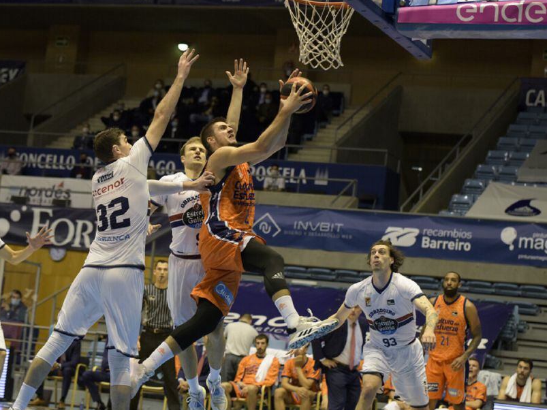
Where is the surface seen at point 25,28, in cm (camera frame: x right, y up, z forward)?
(-906, 643, 3372)

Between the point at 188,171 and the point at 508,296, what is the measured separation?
12010 mm

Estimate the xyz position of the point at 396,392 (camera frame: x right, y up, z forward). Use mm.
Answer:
(1357, -2065, 10203)

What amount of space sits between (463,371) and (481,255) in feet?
25.1

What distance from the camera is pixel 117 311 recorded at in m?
7.57

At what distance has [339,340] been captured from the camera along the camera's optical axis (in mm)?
12893

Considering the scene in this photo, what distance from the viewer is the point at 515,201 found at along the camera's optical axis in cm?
2123

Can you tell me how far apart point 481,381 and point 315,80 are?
15811 millimetres

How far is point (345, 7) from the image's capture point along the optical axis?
41.2 feet

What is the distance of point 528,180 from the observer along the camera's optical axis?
22521mm

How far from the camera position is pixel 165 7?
2959 centimetres

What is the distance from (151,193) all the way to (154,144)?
1.57 ft

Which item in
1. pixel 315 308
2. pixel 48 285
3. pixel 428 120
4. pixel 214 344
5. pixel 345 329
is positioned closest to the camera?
pixel 214 344

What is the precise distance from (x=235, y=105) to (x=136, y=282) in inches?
76.9

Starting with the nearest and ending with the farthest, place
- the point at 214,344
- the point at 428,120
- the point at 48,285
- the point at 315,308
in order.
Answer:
the point at 214,344, the point at 315,308, the point at 48,285, the point at 428,120

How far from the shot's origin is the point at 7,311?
18351 mm

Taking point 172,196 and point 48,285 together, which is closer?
point 172,196

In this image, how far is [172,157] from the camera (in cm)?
2388

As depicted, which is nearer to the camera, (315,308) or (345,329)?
(345,329)

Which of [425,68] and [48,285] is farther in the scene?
[425,68]

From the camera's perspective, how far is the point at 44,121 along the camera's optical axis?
1195 inches

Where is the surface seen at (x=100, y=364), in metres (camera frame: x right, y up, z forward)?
(-3.32, -3.06, 17.75)

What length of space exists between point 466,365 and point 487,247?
7009mm
